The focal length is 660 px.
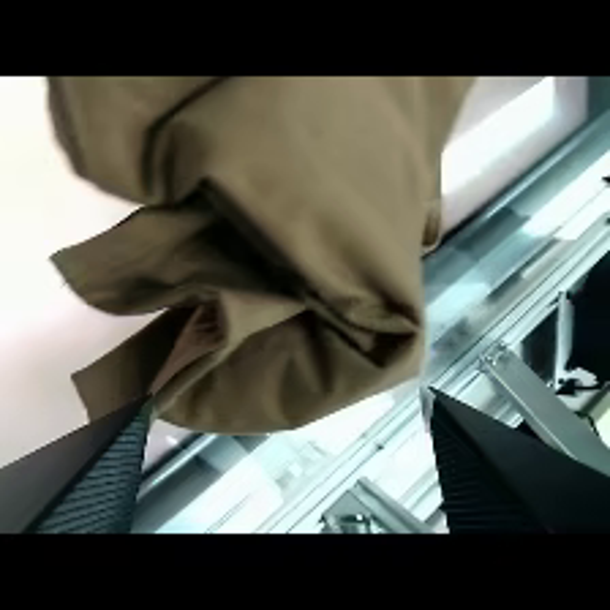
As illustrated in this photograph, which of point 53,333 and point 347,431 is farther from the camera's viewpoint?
point 347,431

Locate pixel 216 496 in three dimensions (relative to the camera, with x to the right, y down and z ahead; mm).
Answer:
(-49, 130, 469)

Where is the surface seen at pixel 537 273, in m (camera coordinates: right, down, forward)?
(0.252, -0.042, 0.650)

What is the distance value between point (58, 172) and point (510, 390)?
0.418 m

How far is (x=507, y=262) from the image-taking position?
59.2 cm

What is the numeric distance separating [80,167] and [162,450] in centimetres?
20.6

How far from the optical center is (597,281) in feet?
2.173

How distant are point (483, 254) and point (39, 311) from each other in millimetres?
379

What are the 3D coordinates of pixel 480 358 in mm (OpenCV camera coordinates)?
(179, 39, 599)

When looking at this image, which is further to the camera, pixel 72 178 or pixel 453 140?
pixel 453 140

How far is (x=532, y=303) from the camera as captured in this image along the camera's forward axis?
64.0 cm

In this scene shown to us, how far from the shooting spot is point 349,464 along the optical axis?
0.556m

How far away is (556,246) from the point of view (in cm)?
65.4

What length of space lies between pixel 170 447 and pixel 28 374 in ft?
0.408

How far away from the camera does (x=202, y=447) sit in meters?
0.459

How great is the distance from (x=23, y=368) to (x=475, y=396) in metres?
0.427

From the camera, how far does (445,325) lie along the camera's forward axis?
1.862 ft

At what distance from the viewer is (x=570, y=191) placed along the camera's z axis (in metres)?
0.622

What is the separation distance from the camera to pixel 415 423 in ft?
1.936

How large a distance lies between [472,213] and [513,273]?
101 millimetres

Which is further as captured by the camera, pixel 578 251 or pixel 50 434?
pixel 578 251
